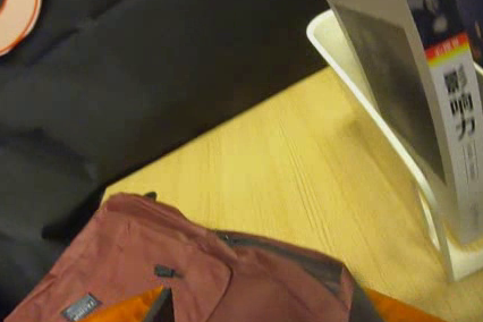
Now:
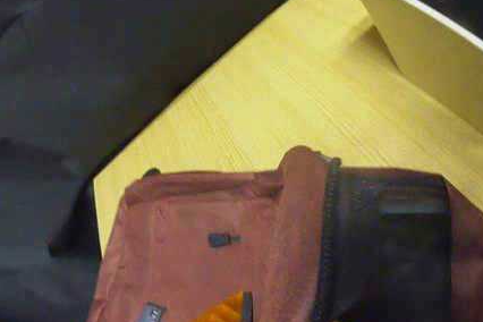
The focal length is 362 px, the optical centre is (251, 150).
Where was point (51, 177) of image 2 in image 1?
[70, 173]
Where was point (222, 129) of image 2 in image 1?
[216, 178]
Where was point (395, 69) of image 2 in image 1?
[369, 153]
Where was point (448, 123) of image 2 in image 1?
[394, 212]
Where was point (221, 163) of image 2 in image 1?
[201, 209]
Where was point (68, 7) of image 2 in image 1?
[119, 36]
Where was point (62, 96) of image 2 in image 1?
[97, 109]
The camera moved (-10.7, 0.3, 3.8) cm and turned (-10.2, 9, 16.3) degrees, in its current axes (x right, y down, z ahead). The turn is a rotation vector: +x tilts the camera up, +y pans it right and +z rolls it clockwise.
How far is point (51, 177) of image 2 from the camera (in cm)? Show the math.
Same point in image 1: (70, 173)
Lens distortion: too large to triangulate
Estimated depth ≈ 64.0 cm
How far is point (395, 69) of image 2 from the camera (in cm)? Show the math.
Same point in image 1: (369, 153)
Lens distortion: too large to triangulate
Estimated depth ≈ 41.4 cm
